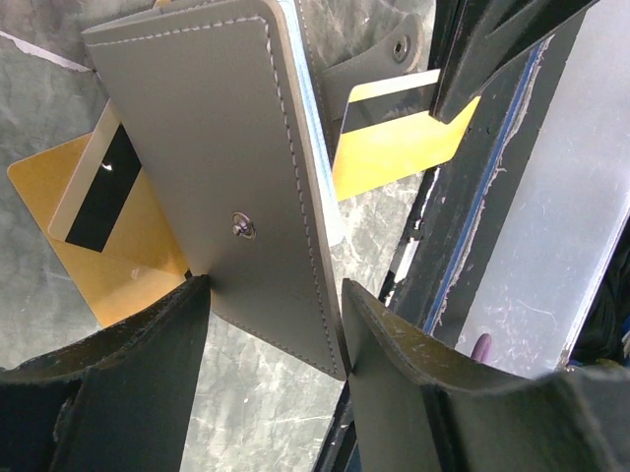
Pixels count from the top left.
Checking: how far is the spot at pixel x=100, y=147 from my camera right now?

about 5.3 in

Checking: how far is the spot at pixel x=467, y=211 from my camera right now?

about 12.3 in

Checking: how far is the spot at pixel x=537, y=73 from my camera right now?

about 12.3 in

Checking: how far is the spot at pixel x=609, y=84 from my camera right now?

about 16.9 in

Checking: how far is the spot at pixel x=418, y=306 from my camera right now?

about 12.0 in

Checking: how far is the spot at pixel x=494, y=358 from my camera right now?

about 17.5 in

